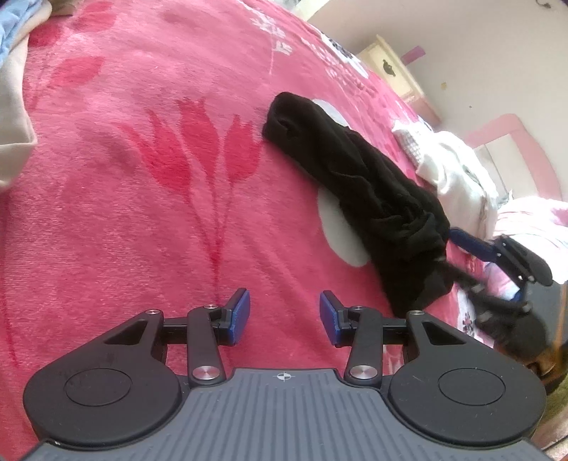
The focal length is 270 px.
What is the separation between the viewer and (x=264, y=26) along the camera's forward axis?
13.71 inches

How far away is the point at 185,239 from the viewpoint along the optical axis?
0.160 m

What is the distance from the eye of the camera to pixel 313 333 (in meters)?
0.196

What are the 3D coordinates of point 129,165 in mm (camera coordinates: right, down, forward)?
(-101, -46, 149)

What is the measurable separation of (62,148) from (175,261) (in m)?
0.108

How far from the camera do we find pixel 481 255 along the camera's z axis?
0.709 ft

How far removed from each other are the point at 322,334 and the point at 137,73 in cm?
26.9

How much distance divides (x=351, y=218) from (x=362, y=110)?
1.047 ft

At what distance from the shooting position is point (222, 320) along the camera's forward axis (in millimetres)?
103

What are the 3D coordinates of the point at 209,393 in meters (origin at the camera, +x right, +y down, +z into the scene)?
(-0.019, 0.040, 0.057)

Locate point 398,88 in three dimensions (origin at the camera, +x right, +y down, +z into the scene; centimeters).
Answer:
(61.3, -78.8, 118.0)

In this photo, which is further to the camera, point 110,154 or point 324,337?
point 324,337

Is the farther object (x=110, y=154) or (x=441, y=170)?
(x=441, y=170)

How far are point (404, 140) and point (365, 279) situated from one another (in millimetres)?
454

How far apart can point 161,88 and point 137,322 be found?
194mm

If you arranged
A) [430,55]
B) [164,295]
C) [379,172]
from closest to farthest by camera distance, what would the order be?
[164,295]
[379,172]
[430,55]

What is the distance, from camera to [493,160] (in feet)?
3.580

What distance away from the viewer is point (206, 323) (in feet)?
0.302

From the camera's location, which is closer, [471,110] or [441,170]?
[441,170]

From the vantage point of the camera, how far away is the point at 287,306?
0.191 metres

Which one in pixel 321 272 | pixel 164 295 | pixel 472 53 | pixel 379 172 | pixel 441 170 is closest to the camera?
pixel 164 295

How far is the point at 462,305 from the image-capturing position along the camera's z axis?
49.8cm

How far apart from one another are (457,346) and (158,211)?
16.6cm
